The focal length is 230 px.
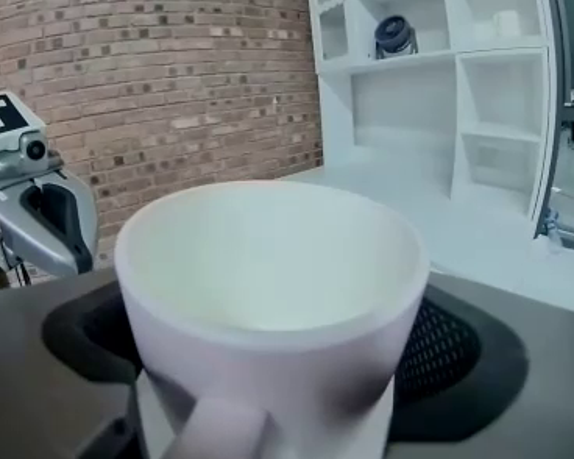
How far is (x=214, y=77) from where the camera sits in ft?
2.915

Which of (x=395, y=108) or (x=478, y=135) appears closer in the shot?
(x=478, y=135)

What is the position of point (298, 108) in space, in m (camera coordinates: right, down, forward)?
(0.072, -0.671, 1.201)

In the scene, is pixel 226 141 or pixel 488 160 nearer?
pixel 488 160

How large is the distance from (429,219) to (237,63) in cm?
104.8

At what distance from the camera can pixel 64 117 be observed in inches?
25.02

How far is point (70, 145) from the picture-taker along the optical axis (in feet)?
2.290

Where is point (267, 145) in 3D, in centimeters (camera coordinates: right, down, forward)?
(-10.4, -43.9, 119.5)

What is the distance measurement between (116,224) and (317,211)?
3.688 feet

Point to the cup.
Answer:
(272, 300)

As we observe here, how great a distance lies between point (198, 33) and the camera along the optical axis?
2.478 ft

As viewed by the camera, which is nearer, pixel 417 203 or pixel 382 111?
pixel 417 203

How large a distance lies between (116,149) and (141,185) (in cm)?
19.1

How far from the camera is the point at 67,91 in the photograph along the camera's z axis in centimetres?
59.6

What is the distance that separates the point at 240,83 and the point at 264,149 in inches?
14.42

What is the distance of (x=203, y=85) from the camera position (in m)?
0.880

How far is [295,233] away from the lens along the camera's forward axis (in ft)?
0.403

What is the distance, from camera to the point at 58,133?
2.128 ft
